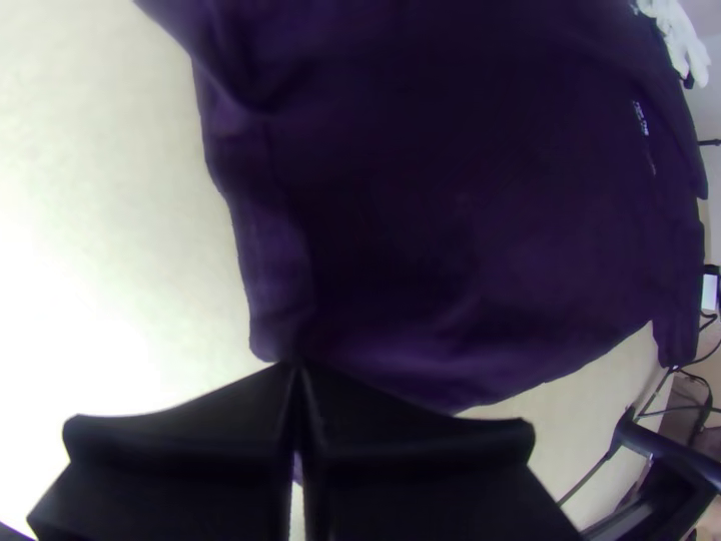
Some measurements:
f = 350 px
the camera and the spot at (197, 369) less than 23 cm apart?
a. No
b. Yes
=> b. Yes
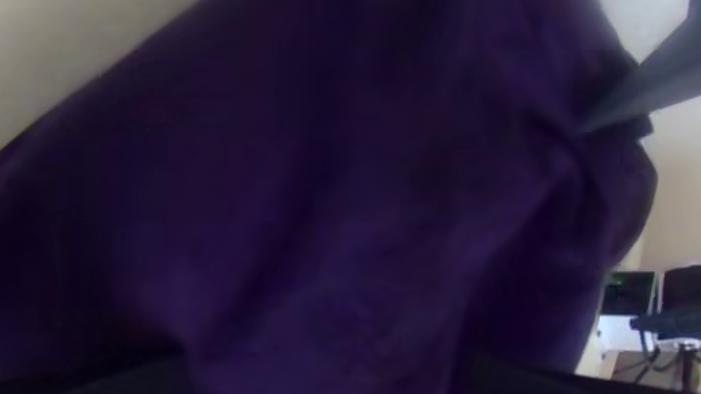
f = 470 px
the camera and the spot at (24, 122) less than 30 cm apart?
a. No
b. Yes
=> b. Yes
